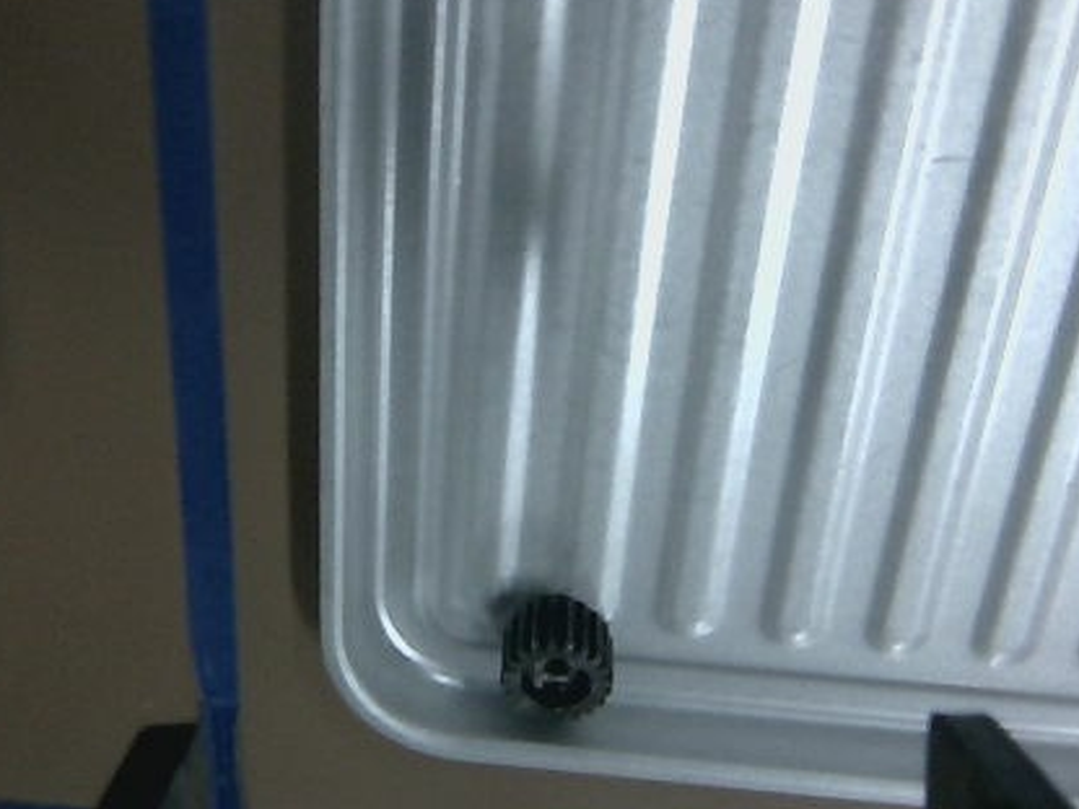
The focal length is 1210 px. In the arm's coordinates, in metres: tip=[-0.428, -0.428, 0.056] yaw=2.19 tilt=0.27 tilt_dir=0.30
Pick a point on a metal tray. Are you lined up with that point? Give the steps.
Metal tray: pixel (807, 73)
Spot straight below the gripper: (564, 488)
Error right in the picture ≈ 0.038 m
Error up in the picture ≈ 0.077 m
Picture right, in the arm's axes = (cos(yaw), sin(yaw)) = (cos(2.19), sin(2.19)) = (-0.580, 0.814)
Picture up, in the arm's axes = (-sin(yaw), cos(yaw)) = (-0.814, -0.580)
Move = error right * picture right + error up * picture up = 0.038 * (-0.580, 0.814) + 0.077 * (-0.814, -0.580) = (-0.085, -0.014) m
Target = tip + move = (-0.428, -0.428) + (-0.085, -0.014) = (-0.513, -0.442) m
Length of the move = sqrt((-0.085)^2 + (-0.014)^2) = 0.086 m
Lined up (within 0.02 m)? 0.086 >= 0.02, so no
